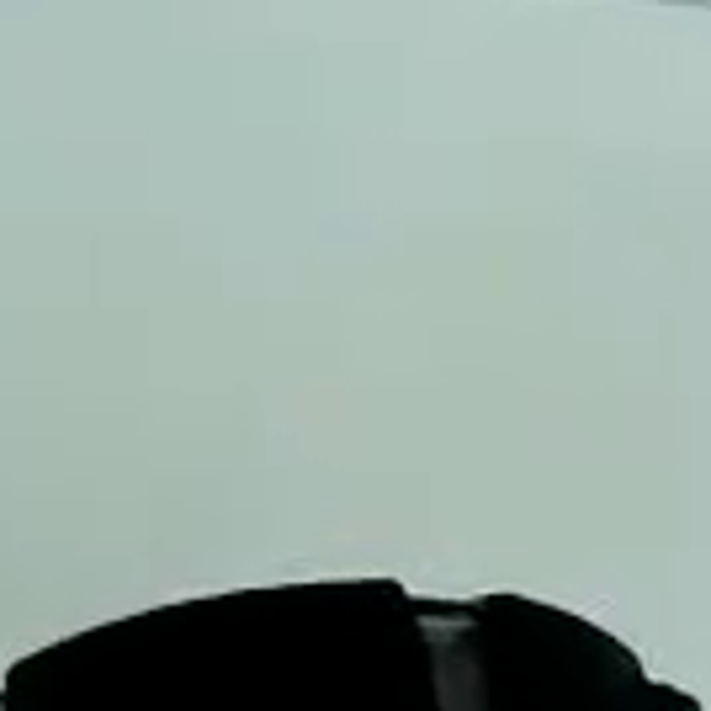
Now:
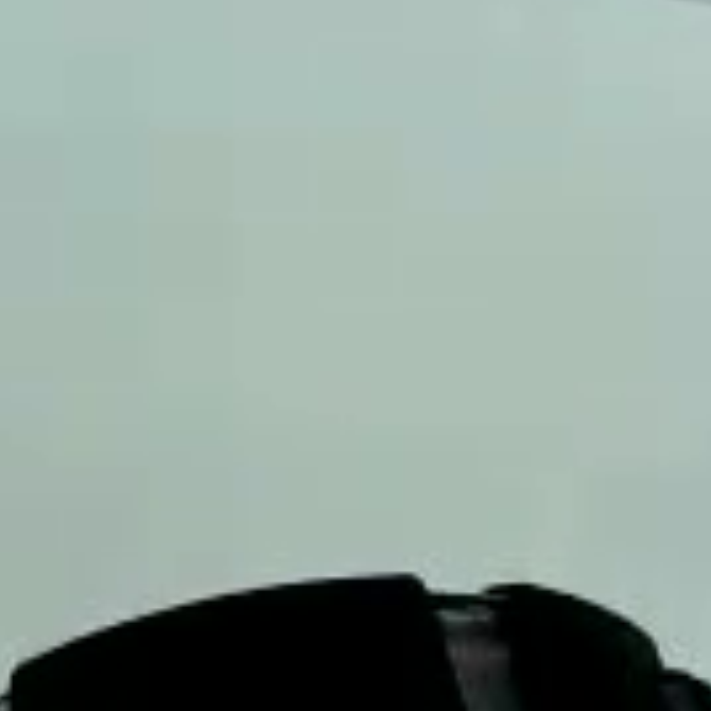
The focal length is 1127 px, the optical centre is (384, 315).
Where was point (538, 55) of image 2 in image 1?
[538, 73]
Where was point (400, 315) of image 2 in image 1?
[403, 336]
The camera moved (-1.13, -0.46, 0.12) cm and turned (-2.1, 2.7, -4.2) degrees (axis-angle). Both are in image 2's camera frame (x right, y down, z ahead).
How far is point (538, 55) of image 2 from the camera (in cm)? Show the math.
In image 1: (538, 73)
Lens distortion: small
Without the rotation = (538, 73) rotated by (2.1, -2.7, 4.2) degrees = (504, 41)
Disparity in x = 504 − 538 = -34 px
Pixels from centre = 504 − 384 = 120 px
Depth = (focal length × move right − pixels from centre × move ahead) ÷ disparity = (1127 × (-1.13) − 120 × 0.12) ÷ (-34) = (-1273.51 − 14.4) ÷ (-34) = -1287.91 ÷ (-34) = 37.9 cm
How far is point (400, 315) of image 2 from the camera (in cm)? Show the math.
In image 1: (403, 336)
Lens distortion: small
Without the rotation = (403, 336) rotated by (2.1, -2.7, 4.2) degrees = (350, 294)
Disparity in x = 350 − 400 = -50 px
Pixels from centre = 350 − 384 = -34 px
Depth = (focal length × move right − pixels from centre × move ahead) ÷ disparity = (1127 × (-1.13) − (-34) × 0.12) ÷ (-50) = (-1273.51 − (-4.08)) ÷ (-50) = -1269.43 ÷ (-50) = 25.4 cm
